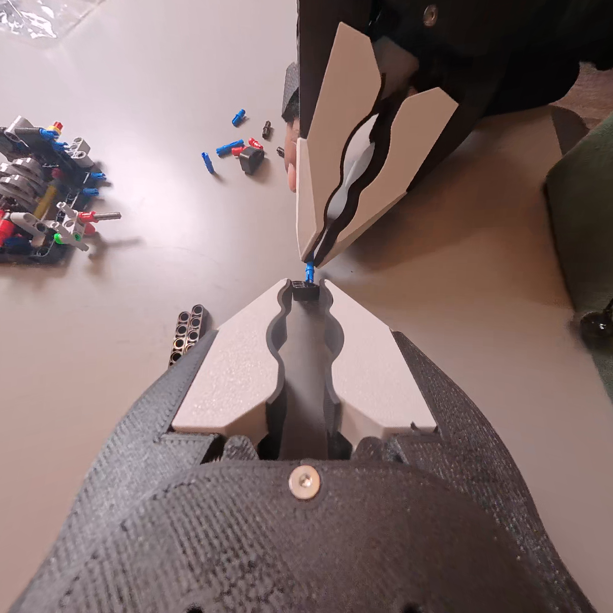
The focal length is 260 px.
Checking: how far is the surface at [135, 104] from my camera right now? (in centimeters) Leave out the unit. 23.5
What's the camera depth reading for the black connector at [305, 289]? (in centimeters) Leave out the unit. 14.7
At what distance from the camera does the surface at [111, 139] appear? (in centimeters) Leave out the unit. 21.9
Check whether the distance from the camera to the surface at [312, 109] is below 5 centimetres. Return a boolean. False
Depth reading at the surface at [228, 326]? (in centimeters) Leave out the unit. 9.7
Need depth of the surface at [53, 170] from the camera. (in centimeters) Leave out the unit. 19.1
